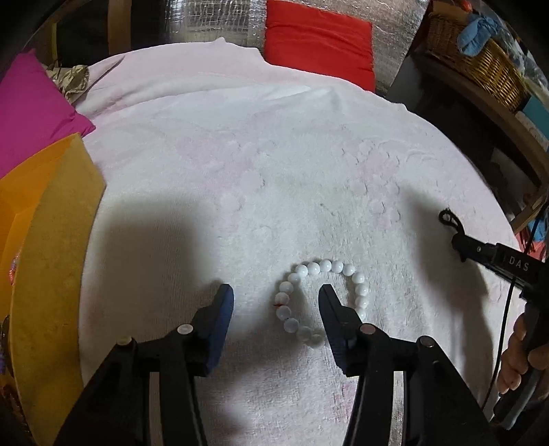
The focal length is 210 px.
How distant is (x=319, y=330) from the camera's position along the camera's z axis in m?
0.121

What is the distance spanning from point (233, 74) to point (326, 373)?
17.69 inches

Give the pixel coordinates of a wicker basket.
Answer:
[480,58]

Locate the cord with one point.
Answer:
[449, 219]

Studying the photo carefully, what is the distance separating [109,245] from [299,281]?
0.140 metres

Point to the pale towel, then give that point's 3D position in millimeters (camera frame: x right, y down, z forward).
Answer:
(275, 171), at (1, -58, 184)

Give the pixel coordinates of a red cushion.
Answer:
(318,37)

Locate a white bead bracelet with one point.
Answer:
(325, 265)

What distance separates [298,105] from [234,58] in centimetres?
20.3

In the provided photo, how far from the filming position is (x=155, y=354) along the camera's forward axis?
6.5cm

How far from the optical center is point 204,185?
16.4cm

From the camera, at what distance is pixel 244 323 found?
116 millimetres

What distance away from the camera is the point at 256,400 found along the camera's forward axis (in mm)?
92

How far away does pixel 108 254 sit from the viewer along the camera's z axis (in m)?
0.118

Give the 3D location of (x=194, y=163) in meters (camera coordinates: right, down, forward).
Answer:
(-0.073, -0.066, 0.176)

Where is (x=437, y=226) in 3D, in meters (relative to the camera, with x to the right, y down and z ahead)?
(0.185, -0.010, 0.186)

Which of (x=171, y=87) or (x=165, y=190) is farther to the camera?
(x=171, y=87)

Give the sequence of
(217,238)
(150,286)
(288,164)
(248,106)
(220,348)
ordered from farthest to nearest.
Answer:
(248,106) > (288,164) > (217,238) > (150,286) > (220,348)

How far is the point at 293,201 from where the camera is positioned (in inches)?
6.69

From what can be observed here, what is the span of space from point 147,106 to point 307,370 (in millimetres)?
396

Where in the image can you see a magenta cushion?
(30, 110)

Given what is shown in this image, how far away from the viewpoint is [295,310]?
125 millimetres

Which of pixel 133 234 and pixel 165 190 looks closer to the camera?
pixel 133 234
